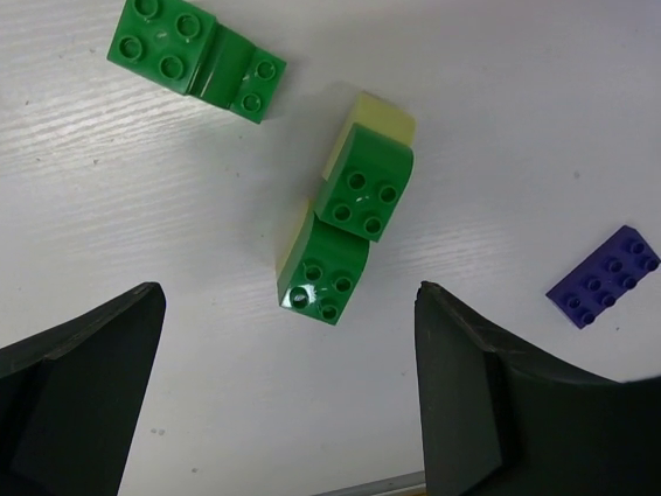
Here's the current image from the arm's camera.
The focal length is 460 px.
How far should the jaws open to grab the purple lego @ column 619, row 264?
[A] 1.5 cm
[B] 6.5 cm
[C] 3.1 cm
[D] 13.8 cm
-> C
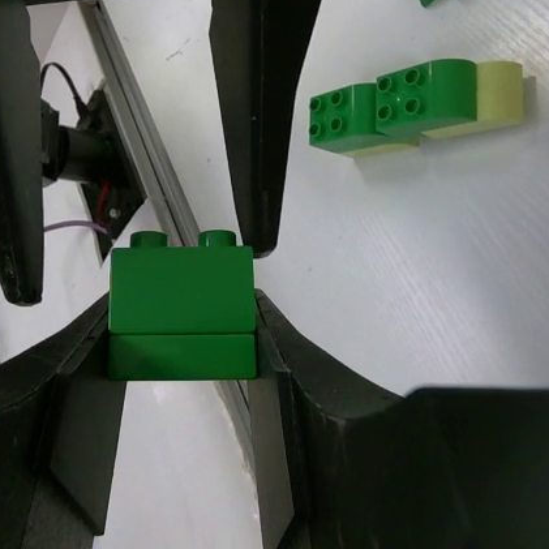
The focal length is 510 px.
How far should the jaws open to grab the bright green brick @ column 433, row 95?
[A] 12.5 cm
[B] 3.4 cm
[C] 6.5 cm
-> B
